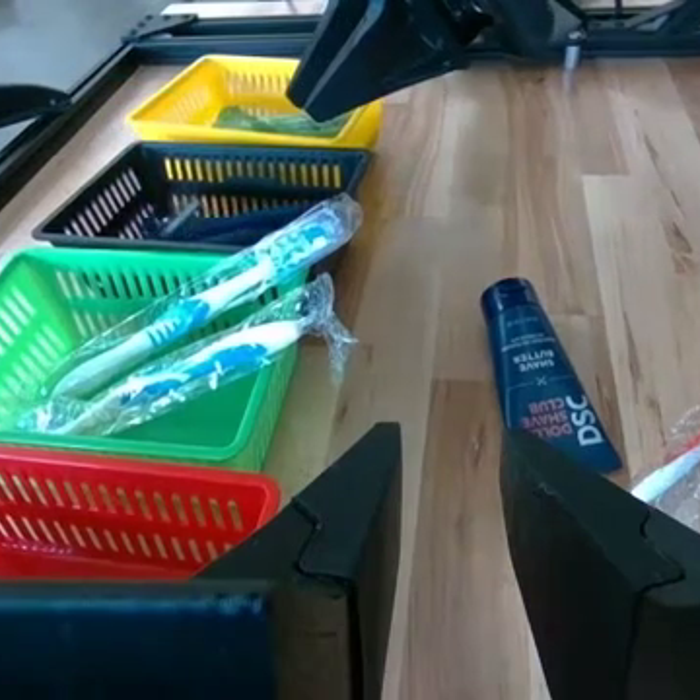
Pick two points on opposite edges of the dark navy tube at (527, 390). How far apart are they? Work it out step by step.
Actual size ≈ 3.7 cm
Opposite edges: (500, 405), (572, 368)
Size in pixels = √((572 - 500)² + (405 - 368)²) = 81 px
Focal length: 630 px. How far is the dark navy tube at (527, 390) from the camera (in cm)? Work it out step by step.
Distance = focal length × actual size / size in pixels = 630 × 3.7 / 81 = 28.8 cm
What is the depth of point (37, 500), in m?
0.231
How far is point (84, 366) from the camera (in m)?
0.279
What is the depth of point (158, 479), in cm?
21.0
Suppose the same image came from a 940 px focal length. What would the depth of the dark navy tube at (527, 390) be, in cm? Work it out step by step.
Distance = focal length × actual size / size in pixels = 940 × 3.7 / 81 = 42.9 cm
